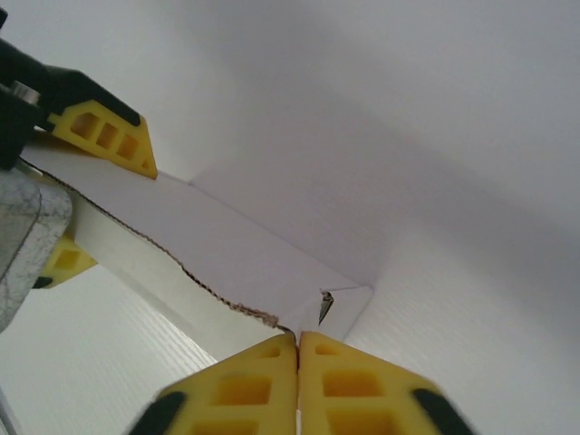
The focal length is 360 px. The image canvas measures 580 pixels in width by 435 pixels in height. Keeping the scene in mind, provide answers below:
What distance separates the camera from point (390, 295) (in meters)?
0.20

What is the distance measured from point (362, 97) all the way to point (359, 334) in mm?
148

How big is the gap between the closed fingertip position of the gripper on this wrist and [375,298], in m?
0.12

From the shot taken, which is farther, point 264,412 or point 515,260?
point 515,260

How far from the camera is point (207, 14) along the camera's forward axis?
286 millimetres

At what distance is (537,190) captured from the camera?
7.38 inches

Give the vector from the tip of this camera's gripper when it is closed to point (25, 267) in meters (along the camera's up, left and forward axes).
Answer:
(0.017, 0.099, 0.035)

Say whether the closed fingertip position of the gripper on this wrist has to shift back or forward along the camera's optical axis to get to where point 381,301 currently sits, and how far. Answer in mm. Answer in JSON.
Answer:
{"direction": "forward", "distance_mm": 108}

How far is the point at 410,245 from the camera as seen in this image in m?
0.20

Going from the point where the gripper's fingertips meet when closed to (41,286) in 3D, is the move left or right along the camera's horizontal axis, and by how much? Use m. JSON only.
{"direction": "left", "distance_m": 0.108}

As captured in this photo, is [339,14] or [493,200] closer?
[493,200]

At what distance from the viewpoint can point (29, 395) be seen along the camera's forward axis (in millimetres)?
268

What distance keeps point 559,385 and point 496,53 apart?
0.18 m

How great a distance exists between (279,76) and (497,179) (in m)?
0.16

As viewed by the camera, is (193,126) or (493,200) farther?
(193,126)

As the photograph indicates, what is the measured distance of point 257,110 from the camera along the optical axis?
253 millimetres

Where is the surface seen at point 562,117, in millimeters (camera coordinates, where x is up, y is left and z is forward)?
(54, -147, 190)

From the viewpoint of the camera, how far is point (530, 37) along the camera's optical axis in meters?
0.20

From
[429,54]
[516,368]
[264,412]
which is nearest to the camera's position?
[264,412]

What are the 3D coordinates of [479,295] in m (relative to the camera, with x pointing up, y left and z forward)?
(-0.042, -0.100, 0.187)

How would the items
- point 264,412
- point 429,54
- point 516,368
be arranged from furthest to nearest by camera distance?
point 429,54
point 516,368
point 264,412

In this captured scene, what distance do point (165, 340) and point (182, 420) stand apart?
204 millimetres

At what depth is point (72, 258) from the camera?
0.489ft

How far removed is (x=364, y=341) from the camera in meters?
0.20

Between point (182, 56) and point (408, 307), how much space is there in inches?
9.96

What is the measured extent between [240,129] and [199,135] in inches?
1.33

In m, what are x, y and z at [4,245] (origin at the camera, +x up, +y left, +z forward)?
(-0.010, 0.098, 0.120)
